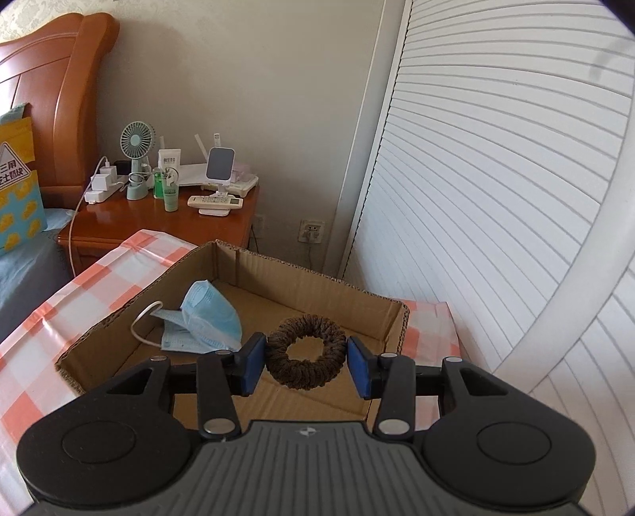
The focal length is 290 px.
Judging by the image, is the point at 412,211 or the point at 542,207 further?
the point at 412,211

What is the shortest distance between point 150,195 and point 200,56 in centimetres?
44.5

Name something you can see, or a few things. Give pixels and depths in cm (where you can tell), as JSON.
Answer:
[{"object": "blue face mask", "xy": [206, 322], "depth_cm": 26.2}, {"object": "brown scrunchie", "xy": [306, 361]}]

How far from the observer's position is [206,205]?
0.680 metres

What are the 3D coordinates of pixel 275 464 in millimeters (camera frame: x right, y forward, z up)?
(-6, 45, -34)

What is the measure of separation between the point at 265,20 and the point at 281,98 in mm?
263

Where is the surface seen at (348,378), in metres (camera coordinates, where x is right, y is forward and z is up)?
(0.044, 0.298, -0.112)

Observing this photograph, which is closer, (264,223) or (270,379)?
(270,379)

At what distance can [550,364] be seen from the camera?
195mm

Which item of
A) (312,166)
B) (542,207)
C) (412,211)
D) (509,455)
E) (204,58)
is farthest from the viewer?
(312,166)

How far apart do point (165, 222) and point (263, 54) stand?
56.1 cm

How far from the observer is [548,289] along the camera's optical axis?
24.3cm

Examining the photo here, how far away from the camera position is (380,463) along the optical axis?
0.147ft

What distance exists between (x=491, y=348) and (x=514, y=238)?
147mm

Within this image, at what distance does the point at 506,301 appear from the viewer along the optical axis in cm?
31.3

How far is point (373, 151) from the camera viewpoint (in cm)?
83.8

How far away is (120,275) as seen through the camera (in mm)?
383

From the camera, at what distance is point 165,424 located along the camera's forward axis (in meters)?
0.051
